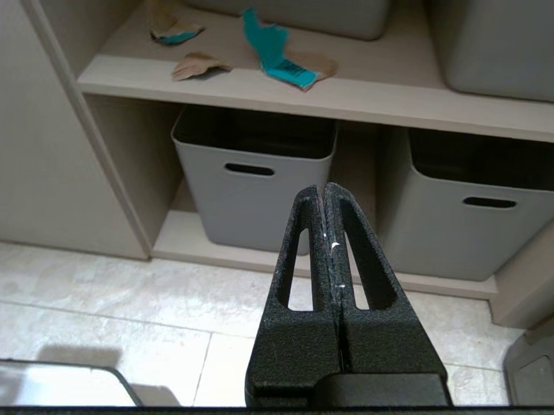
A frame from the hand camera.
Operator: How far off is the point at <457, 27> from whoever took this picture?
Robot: Somewhere near 427 mm.
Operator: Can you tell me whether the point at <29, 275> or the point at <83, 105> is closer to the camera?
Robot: the point at <83, 105>
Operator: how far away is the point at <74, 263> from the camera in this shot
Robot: 808 mm from the camera.
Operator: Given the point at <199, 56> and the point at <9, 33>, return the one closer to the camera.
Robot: The nearer one is the point at <9, 33>.
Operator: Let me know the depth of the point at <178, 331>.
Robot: Close to 718 mm.
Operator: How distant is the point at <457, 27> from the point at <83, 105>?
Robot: The distance is about 484 mm.
